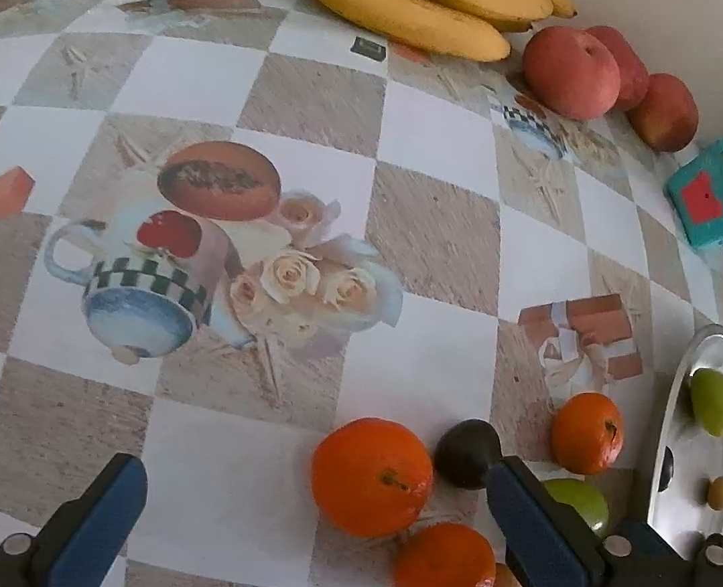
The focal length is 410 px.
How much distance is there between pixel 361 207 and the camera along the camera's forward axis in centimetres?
18.0

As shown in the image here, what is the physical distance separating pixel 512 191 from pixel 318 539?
19.4cm

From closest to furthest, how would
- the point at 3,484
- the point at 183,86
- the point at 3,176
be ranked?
1. the point at 3,484
2. the point at 3,176
3. the point at 183,86

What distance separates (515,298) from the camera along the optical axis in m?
0.19

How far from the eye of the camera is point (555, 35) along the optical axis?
226 mm

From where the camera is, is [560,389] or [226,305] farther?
[560,389]

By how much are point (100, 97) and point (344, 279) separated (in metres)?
0.16

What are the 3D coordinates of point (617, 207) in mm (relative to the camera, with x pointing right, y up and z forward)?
(183, 65, 248)

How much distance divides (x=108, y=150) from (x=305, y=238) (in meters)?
0.10

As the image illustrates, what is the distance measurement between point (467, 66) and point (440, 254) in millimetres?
161

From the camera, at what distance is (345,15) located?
0.733ft

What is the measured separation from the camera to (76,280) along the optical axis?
0.440ft

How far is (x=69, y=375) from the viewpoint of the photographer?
122 mm

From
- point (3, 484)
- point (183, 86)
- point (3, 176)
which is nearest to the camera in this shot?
point (3, 484)

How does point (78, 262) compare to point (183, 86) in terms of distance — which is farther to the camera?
point (183, 86)

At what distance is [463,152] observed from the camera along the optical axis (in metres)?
0.21

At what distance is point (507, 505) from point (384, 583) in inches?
2.82

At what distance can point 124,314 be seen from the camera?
0.14 meters

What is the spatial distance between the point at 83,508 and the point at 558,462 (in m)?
0.18

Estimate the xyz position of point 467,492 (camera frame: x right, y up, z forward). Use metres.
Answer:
(0.046, -0.081, 0.153)

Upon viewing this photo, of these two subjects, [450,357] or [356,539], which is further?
[450,357]

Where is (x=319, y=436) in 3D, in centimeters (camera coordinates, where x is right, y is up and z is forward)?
(-1.5, -5.2, 14.4)

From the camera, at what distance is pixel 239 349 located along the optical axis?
0.480 ft
